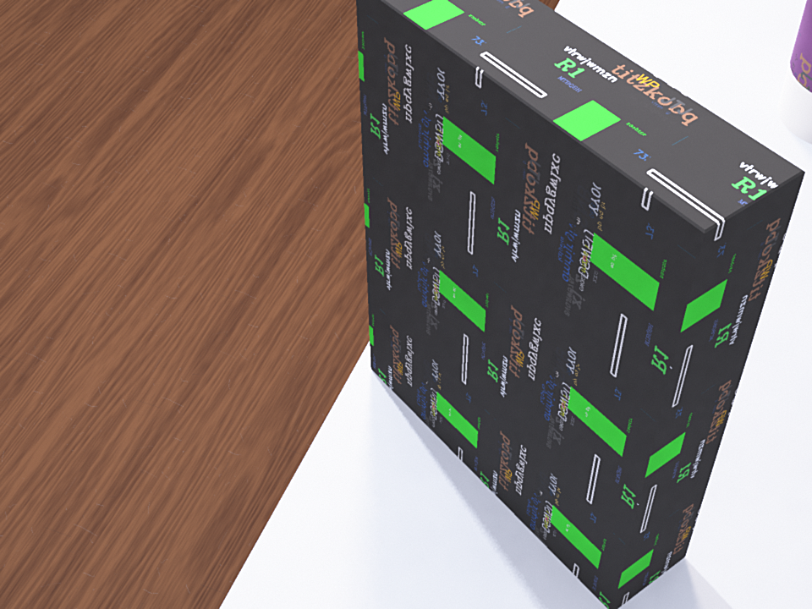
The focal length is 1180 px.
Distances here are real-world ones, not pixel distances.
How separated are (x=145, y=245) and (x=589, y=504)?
5.354 feet

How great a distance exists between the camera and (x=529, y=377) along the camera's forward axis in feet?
1.83

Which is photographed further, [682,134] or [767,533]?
[767,533]

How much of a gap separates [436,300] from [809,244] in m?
0.32

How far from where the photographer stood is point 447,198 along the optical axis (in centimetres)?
54.5

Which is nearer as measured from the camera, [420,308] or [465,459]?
[420,308]

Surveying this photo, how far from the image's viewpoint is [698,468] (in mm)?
553

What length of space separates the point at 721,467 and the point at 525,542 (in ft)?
0.41

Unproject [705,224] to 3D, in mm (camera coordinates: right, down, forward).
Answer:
(105, -28, 413)

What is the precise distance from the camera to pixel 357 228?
212.0cm

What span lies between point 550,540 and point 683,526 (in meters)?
0.07

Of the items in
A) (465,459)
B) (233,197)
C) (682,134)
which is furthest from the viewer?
(233,197)

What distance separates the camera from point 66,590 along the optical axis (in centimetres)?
162.0

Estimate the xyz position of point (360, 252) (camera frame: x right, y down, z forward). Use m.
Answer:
(-0.079, -0.091, 2.078)

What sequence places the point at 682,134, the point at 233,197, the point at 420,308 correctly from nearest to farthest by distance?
the point at 682,134 → the point at 420,308 → the point at 233,197

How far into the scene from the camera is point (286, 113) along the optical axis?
2353 millimetres

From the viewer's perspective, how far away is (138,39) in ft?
8.31

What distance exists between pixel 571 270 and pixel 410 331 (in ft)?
0.56

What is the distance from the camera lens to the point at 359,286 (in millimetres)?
2020

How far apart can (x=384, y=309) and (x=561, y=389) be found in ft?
0.49

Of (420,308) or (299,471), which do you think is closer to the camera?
(420,308)

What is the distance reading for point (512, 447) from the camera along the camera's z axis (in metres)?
0.61

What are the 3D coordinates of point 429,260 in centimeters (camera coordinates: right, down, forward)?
(1.2, -2.2, 58.8)
